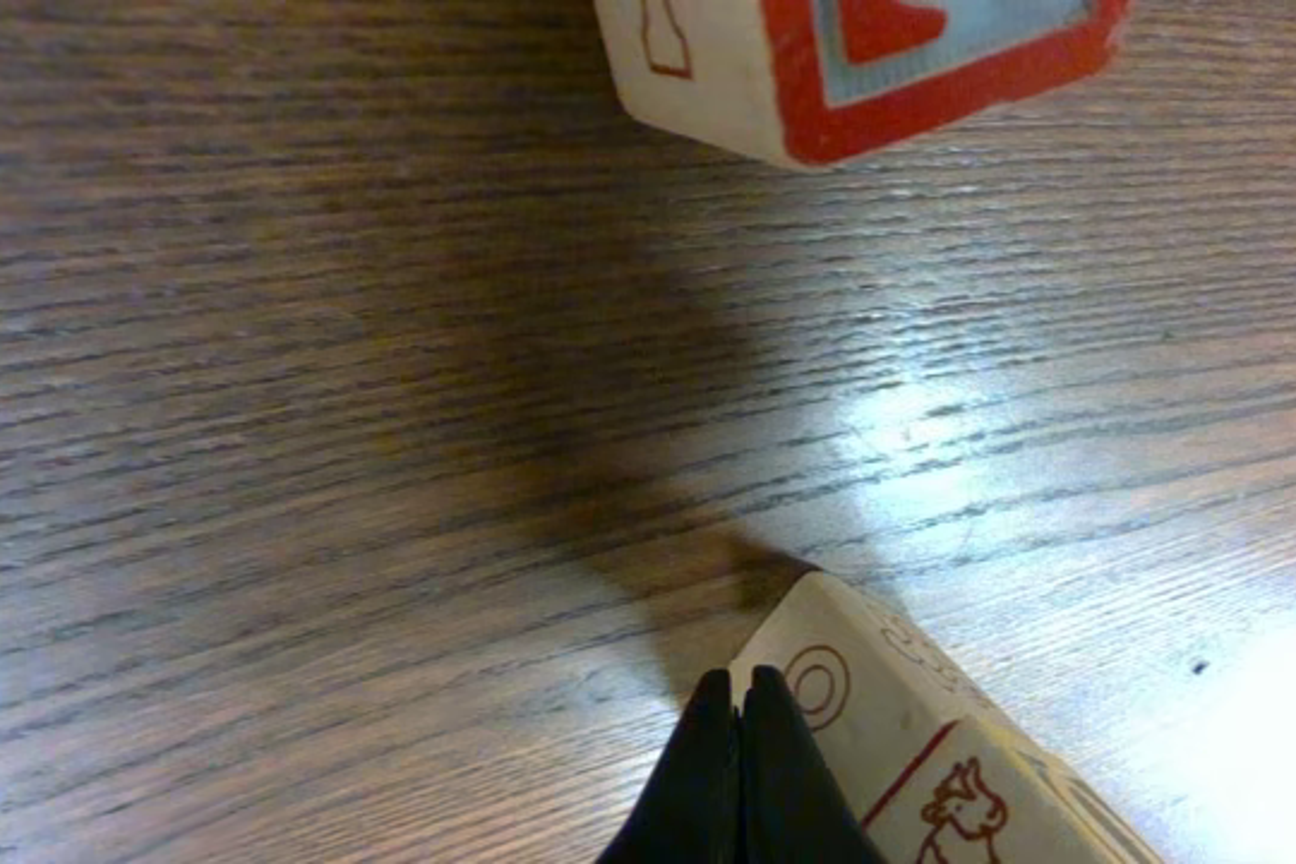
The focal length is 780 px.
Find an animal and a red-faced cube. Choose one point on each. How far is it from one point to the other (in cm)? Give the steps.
Animal: at (968, 812), depth ~ 8.0 cm
Red-faced cube: at (798, 82), depth ~ 4.7 cm
Difference in the image plane ~ 6.4 cm
Depth difference = 8.0 - 4.7 = 3.3 cm
Distance = sqrt(difference in the image plane**2 + depth difference**2) = sqrt(6.4**2 + 3.3**2) = 7.2 cm
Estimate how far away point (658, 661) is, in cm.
10.6
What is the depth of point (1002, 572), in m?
0.134
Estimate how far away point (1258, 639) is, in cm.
19.9
